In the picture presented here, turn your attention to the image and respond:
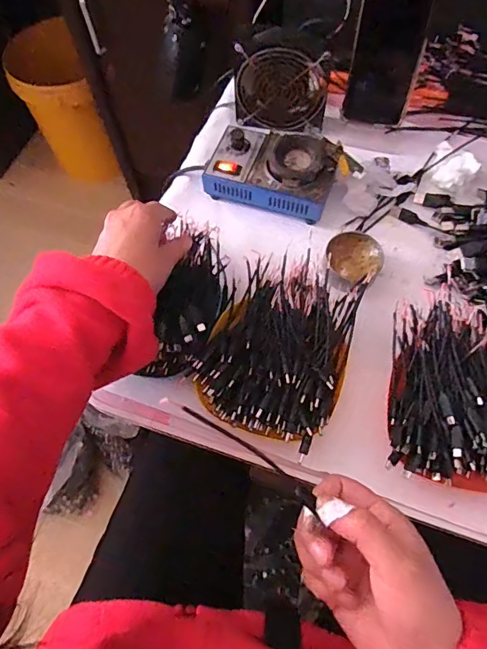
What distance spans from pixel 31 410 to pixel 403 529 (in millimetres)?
251

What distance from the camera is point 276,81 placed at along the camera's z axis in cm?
59.0

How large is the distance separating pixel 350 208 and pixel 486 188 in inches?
6.68

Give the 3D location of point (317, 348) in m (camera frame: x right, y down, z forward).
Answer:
(0.070, 0.023, 0.446)

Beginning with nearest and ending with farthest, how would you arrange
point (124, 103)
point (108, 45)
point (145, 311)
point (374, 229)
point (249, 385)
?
point (145, 311), point (249, 385), point (374, 229), point (108, 45), point (124, 103)

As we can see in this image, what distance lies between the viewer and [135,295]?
35.3 cm

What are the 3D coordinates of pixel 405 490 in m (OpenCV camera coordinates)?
(0.151, 0.155, 0.438)

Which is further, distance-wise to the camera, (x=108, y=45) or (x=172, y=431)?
(x=108, y=45)

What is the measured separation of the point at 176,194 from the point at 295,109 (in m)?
0.191

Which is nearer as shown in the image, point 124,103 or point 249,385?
point 249,385

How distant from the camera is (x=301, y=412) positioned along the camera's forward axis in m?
0.422

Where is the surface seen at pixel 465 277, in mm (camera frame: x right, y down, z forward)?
(240, -51, 510)

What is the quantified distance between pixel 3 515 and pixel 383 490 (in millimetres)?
319

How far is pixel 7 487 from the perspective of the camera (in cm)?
29.2

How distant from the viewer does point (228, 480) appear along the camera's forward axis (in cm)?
55.0

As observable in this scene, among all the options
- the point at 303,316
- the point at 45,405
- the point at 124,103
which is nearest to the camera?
the point at 45,405

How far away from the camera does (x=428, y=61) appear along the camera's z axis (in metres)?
0.618

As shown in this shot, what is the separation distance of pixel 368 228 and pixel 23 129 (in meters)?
1.139

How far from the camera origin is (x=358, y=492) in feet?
1.036

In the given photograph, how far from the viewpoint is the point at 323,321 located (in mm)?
458

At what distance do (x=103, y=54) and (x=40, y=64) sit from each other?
16.27 inches

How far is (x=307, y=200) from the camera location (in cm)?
55.4

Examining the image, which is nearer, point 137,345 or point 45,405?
point 45,405
